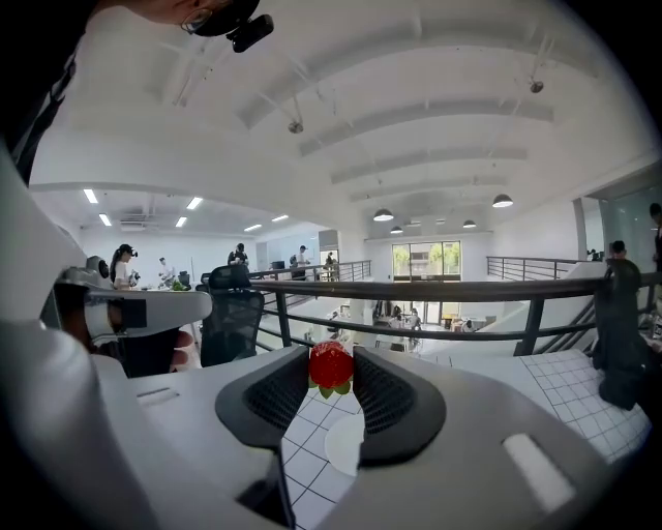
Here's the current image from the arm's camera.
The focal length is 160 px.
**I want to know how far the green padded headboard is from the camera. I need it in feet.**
not found

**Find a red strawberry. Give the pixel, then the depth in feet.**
<332, 367>, 0.3 feet

